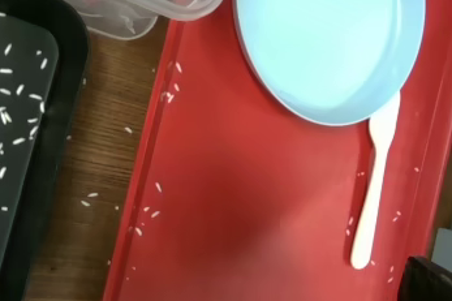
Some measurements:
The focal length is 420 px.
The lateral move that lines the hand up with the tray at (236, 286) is three centimetres to the right.
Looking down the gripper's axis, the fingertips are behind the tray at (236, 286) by sixteen centimetres.
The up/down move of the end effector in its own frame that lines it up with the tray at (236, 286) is seventeen centimetres down.
